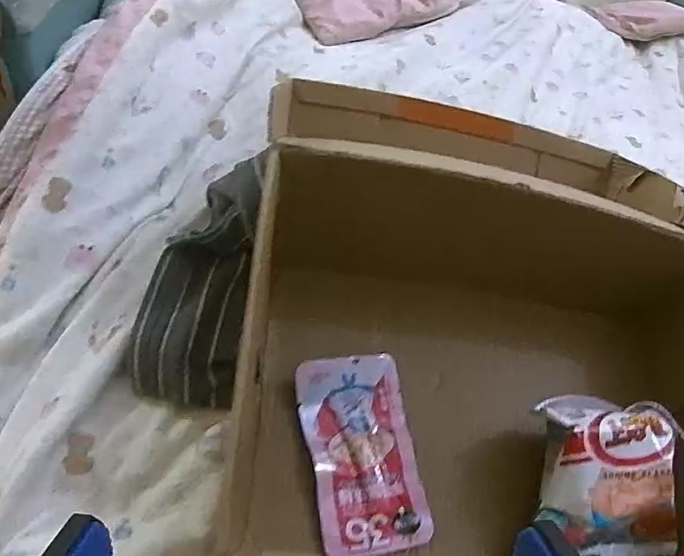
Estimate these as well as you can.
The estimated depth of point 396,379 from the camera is 30 cm.
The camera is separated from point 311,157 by 25 cm.
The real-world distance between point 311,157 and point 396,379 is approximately 13 cm.
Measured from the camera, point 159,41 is 46 cm away.
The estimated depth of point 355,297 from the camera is 33 cm.
